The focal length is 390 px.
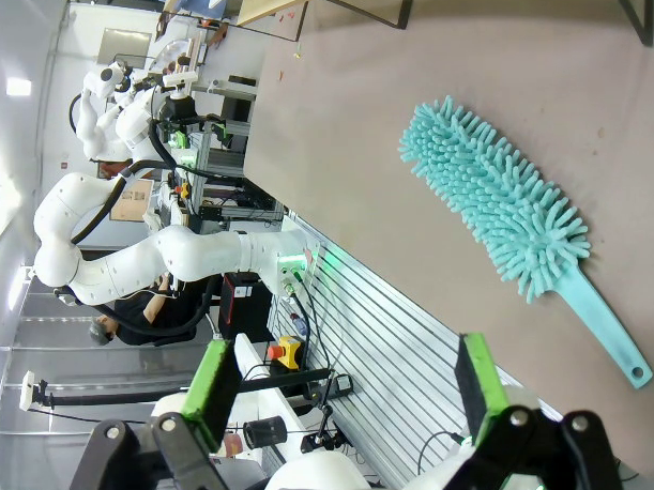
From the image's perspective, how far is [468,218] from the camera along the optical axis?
446 millimetres

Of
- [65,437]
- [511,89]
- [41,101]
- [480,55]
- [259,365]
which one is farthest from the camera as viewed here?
[41,101]

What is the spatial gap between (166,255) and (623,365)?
36.51 inches

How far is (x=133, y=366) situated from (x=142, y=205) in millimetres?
1920

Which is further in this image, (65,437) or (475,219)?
(65,437)

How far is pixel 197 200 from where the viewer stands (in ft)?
7.50

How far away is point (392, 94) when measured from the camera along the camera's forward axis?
23.05 inches

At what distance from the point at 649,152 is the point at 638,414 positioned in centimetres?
25.3

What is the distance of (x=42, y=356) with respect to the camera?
328.2 centimetres

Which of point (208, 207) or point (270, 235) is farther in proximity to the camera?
point (208, 207)

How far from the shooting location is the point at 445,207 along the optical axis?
0.50 meters

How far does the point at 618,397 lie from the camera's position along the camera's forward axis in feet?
0.93

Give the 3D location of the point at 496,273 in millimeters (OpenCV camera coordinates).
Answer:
(200, 33, 428)

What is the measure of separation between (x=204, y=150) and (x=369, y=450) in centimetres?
193.1

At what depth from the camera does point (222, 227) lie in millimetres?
2631

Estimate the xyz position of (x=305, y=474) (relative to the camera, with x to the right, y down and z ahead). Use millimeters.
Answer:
(-24, 247, 366)

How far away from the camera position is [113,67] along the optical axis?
156.8 cm
